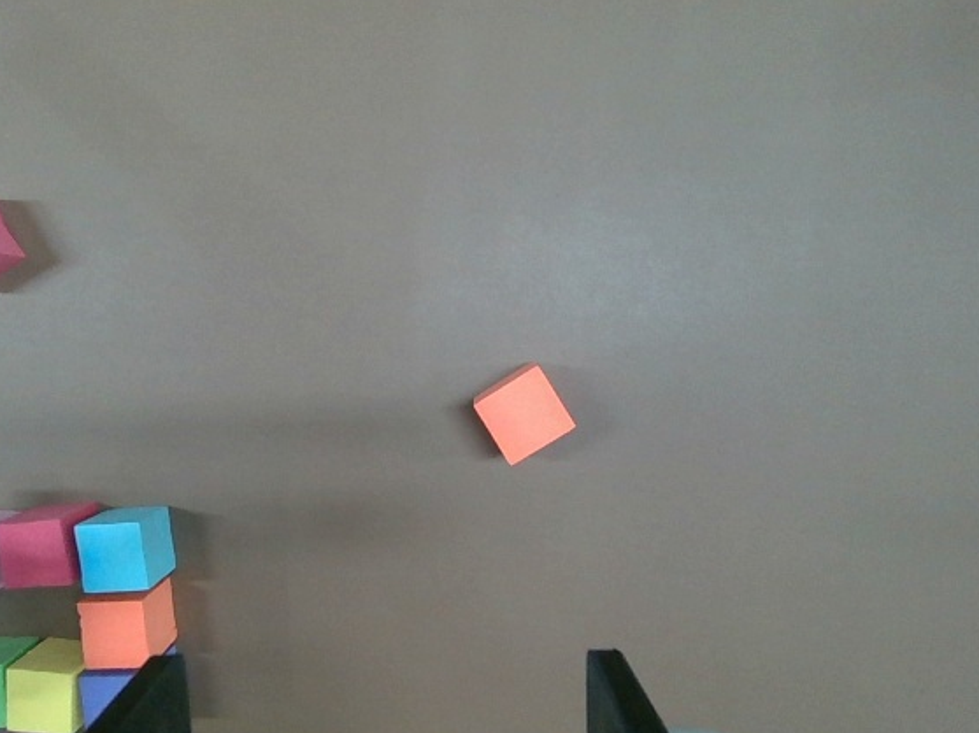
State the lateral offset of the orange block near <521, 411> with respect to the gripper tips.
About 8.6 cm to the right, I think.
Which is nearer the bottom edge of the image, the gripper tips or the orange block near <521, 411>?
The gripper tips are closer to the bottom edge than the orange block near <521, 411>.
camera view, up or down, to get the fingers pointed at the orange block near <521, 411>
Up, toward the orange block near <521, 411>.
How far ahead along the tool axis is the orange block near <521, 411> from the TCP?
Approximately 39.0 cm.
